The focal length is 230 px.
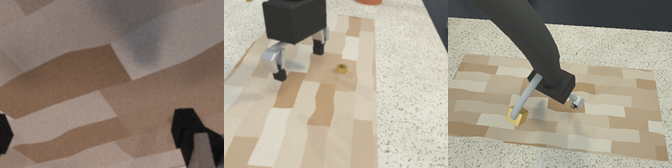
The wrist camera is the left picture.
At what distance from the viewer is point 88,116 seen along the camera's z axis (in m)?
0.182

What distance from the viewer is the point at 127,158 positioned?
0.733ft

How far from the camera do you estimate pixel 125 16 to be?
12.8 cm

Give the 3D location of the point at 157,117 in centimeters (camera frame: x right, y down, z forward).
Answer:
(3.6, 2.7, 18.1)

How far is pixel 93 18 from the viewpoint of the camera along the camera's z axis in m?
0.129

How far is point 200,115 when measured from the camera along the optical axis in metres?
0.179

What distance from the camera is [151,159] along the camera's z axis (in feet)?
0.734

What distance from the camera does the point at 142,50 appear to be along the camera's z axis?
14.2 cm

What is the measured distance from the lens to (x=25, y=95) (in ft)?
0.552

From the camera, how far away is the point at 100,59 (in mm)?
146
